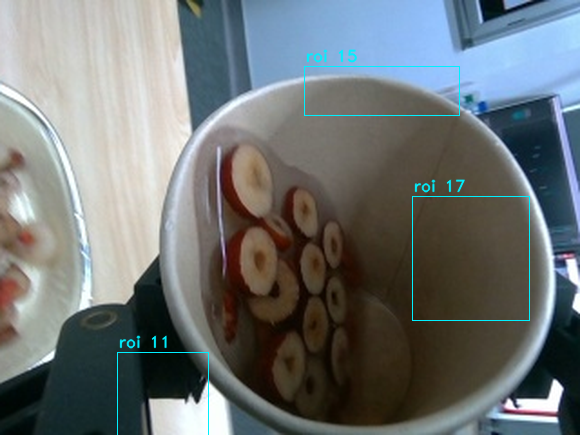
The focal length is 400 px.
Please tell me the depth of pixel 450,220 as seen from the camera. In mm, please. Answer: Roughly 97 millimetres.
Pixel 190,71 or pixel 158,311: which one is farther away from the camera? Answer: Pixel 190,71.
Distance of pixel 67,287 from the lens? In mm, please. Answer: Roughly 208 millimetres.
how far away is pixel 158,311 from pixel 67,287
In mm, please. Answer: Roughly 162 millimetres.
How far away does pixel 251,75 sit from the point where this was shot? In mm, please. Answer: Roughly 1671 millimetres.
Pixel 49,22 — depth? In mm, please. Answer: Roughly 356 millimetres.
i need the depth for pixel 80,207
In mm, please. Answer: Roughly 212 millimetres.
